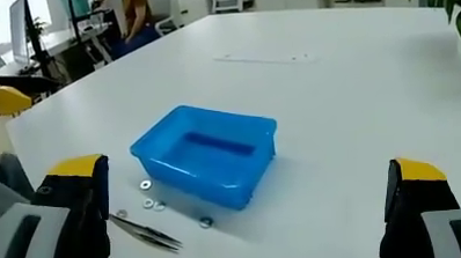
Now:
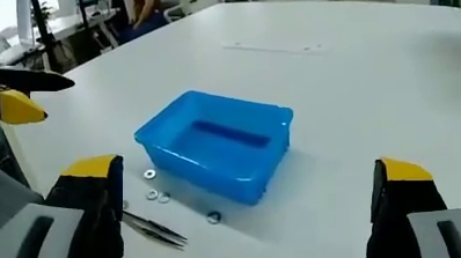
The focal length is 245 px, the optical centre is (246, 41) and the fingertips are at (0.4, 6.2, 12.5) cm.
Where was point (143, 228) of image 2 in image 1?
[140, 234]
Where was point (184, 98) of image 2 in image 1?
[176, 113]
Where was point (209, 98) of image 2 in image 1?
[199, 112]
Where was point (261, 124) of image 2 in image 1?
[247, 134]
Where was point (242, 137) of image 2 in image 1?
[230, 146]
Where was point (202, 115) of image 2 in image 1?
[192, 127]
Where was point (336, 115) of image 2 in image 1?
[322, 122]
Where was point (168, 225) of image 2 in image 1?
[164, 230]
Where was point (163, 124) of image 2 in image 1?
[157, 137]
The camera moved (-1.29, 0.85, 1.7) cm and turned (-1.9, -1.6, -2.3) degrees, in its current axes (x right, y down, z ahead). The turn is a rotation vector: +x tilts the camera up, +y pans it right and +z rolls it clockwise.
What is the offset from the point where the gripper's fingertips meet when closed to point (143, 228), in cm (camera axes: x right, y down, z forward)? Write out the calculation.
Same point in image 1: (140, 234)
Lens distortion: too large to triangulate
Depth ~ 18.2 cm
Right of the camera ~ -10.7 cm
Down from the camera ~ 19.4 cm
From the fingertips = (right, down, depth) - fingertips = (-10.7, 19.4, 18.2) - (0.4, 6.2, 12.5) = (-11.1, 13.2, 5.7) cm
If I closed now, would that point be between the fingertips? no
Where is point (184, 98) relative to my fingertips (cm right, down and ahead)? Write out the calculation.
Same point in image 1: (176, 113)
Lens distortion: small
With the camera's turn undone = (176, 113) rotated by (1.9, 1.6, 2.3) degrees = (181, 101)
Disparity in x = 181 - 184 = -3 px, too small to triangulate
Depth ~ 34.3 cm
Right of the camera ~ -9.0 cm
Down from the camera ~ 8.3 cm
From the fingertips = (right, down, depth) - fingertips = (-9.0, 8.3, 34.3) - (0.4, 6.2, 12.5) = (-9.4, 2.1, 21.8) cm
If I closed now, would that point be between the fingertips? no
